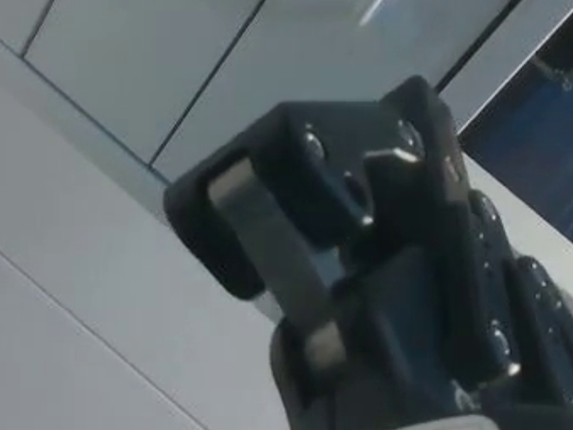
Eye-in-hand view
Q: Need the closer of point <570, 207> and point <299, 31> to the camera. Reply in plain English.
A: Point <299, 31> is closest.
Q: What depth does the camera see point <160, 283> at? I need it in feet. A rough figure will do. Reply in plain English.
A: That's 4 ft.
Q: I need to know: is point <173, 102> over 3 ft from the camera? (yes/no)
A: No.
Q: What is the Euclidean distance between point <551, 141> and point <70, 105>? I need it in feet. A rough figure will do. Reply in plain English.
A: ~7 ft
